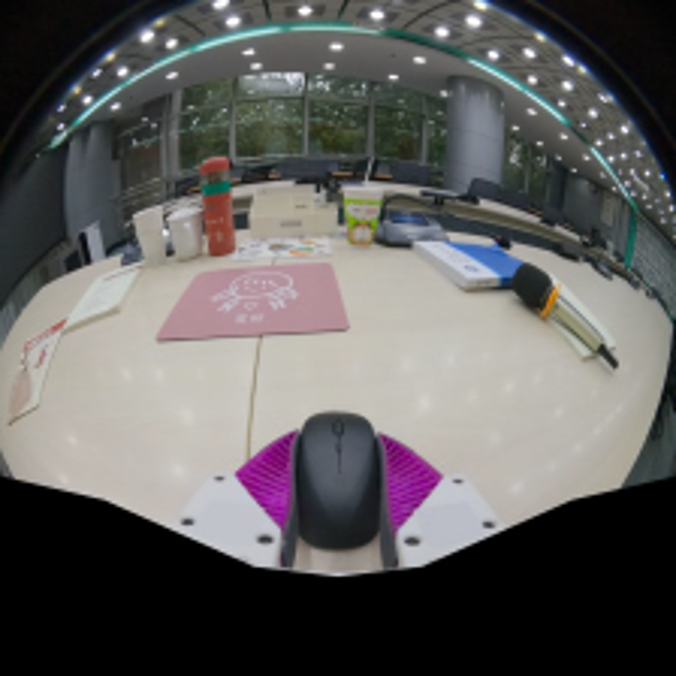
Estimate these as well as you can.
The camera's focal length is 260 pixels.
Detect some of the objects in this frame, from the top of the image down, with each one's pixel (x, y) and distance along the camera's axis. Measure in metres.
- red bottle: [215, 185], 0.430 m
- white paper cup: [360, 206], 0.490 m
- beige box: [276, 212], 0.615 m
- white paper cup: [149, 224], 0.433 m
- white paper cup: [185, 227], 0.457 m
- colorful sticker sheet: [258, 248], 0.551 m
- blue and white book: [472, 267], 0.451 m
- black microphone: [535, 288], 0.355 m
- pink mouse pad: [300, 297], 0.379 m

